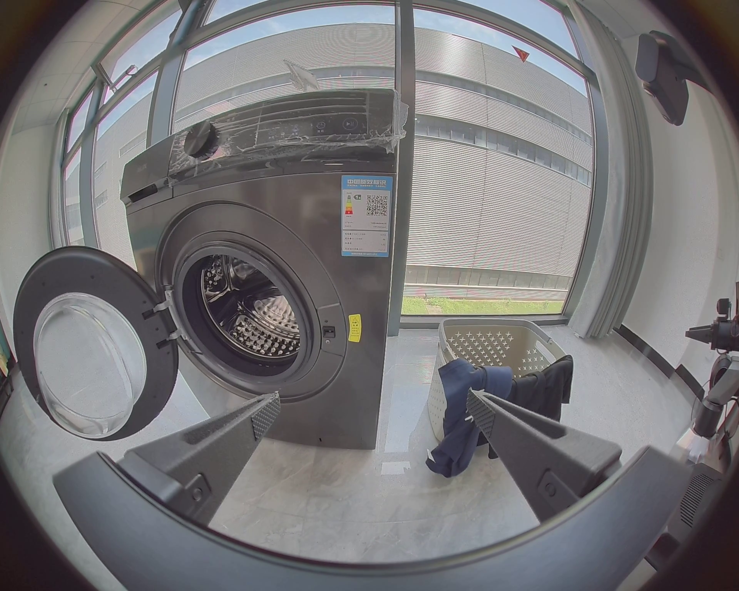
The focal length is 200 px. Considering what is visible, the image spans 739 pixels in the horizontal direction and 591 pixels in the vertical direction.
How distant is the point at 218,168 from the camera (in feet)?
0.72

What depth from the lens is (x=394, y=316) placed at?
1.06 meters

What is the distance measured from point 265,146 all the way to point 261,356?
0.47 m

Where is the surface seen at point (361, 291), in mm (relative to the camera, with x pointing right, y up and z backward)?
(-11, 5, -302)

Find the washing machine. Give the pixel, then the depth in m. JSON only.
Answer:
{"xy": [308, 270], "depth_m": 0.296}

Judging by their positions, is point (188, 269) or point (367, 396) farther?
point (367, 396)

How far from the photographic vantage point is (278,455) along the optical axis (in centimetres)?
49.2

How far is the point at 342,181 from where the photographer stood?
0.778ft

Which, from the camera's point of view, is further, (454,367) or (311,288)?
(454,367)

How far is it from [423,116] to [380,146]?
94.5 centimetres

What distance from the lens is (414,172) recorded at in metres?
0.91

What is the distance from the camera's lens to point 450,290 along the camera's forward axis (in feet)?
3.88

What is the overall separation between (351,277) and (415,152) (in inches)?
36.70

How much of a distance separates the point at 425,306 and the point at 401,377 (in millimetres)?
531

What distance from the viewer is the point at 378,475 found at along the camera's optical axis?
1.512 ft

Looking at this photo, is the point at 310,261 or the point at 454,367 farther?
the point at 454,367

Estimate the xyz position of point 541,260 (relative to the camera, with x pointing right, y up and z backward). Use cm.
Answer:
(117.6, 23.7, -109.2)

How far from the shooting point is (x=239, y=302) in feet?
1.98
